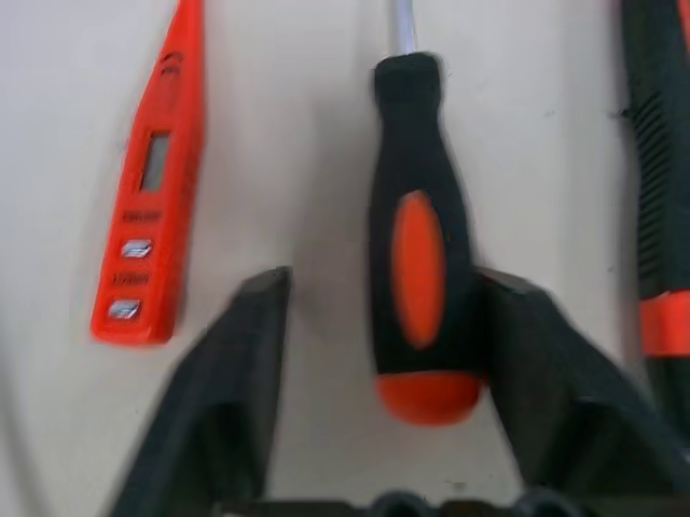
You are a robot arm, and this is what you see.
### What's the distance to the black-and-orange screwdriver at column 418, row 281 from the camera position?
Somewhere near 8.5 cm.

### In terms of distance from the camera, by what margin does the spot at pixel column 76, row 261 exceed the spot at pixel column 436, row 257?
Depth difference is 2.5 cm.

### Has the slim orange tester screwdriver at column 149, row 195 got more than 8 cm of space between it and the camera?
Yes.

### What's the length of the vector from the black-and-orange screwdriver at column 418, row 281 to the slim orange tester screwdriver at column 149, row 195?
About 7.1 cm apart.

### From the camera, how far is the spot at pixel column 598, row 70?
Close to 11.3 cm.

